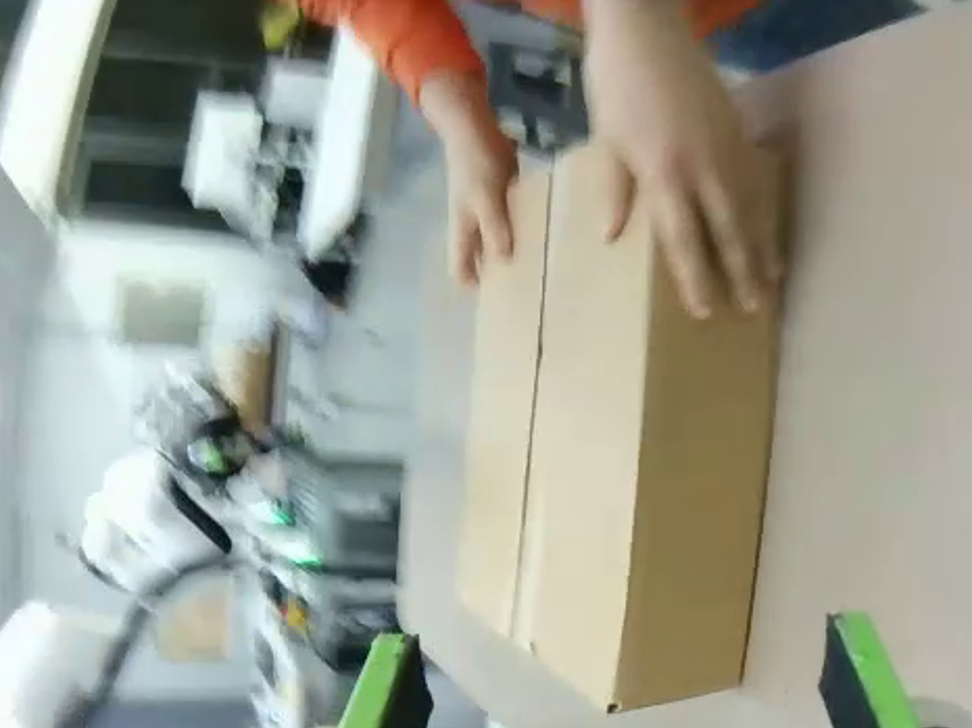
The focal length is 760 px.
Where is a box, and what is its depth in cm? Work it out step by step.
Pixel: (622, 414)
Edges: (598, 703), (635, 216)
Apparent size = √((635 − 598)² + (703 − 216)²) = 488 px
True size ≈ 28.9 cm
Distance from the camera = focal length × true size / apparent size = 760 × 28.9 / 488 = 45.0 cm
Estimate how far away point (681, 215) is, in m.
0.388
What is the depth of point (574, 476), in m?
0.470
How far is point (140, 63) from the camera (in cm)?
420.1
